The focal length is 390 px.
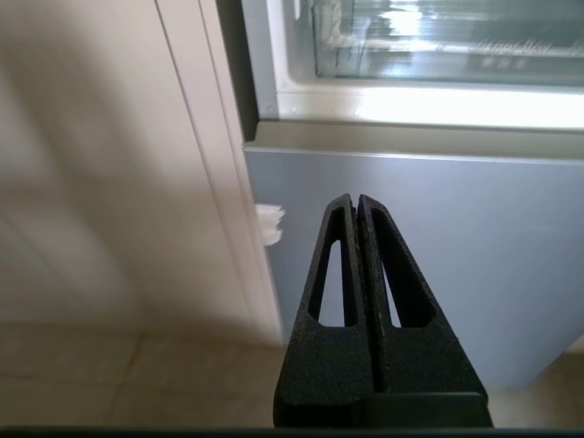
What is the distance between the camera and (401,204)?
21.18 inches

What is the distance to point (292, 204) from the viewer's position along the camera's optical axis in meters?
0.569

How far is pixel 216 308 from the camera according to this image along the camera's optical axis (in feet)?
3.360

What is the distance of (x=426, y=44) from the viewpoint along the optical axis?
1.472 ft

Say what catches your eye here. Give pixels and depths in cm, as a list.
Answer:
- freezer door [478, 243]: 57.8 cm

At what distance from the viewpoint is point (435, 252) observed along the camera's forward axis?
1.997 feet

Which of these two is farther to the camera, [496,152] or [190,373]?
[190,373]

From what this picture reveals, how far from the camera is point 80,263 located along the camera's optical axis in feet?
3.086

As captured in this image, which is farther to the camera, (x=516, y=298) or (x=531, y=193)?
(x=516, y=298)

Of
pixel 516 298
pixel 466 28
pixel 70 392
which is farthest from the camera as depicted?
pixel 70 392

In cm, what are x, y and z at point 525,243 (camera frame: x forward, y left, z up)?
(56.8, -35.4, -3.6)

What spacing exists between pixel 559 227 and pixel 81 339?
1.270 meters

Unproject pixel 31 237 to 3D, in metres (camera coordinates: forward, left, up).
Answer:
(0.885, 0.556, -0.039)

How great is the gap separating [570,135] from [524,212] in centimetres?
11.4

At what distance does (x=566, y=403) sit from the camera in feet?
3.178

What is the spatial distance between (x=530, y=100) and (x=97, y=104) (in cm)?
59.1

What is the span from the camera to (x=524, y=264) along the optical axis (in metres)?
0.606

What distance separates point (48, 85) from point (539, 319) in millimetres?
916
